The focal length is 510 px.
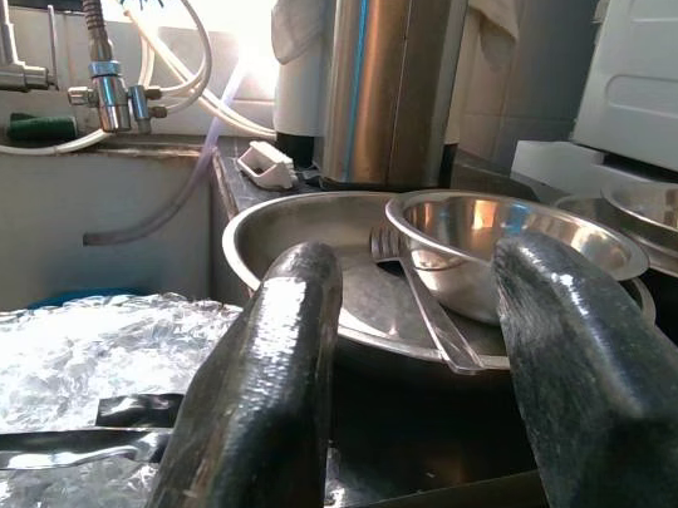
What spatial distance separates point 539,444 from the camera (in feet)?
0.254

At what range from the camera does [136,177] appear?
54.4 centimetres

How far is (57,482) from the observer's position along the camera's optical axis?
4.79 inches

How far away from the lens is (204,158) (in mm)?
541

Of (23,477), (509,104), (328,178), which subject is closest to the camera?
(23,477)

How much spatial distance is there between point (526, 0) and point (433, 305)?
0.595m

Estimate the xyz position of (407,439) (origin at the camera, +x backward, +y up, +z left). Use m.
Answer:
(-0.168, -0.062, -0.023)

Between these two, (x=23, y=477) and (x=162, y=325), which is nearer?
(x=23, y=477)

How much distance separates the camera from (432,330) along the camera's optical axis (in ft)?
0.689

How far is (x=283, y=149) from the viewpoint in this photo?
52.2cm

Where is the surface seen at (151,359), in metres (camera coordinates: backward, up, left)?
(-0.160, -0.034, 0.060)

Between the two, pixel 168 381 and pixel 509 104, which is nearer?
pixel 168 381

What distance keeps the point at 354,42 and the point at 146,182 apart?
0.288m

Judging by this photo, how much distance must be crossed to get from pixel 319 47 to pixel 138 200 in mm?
259

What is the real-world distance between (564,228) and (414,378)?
0.467 ft

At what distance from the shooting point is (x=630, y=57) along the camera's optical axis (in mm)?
497

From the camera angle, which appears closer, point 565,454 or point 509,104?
point 565,454

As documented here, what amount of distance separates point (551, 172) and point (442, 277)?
0.419m

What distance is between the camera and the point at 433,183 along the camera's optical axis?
441 mm

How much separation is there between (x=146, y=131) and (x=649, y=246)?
0.363 meters

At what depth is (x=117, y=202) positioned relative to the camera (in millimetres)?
548

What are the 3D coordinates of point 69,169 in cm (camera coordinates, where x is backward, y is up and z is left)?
(-52.2, 8.8, 28.3)

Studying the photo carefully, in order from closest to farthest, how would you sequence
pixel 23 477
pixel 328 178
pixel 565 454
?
pixel 565 454 < pixel 23 477 < pixel 328 178
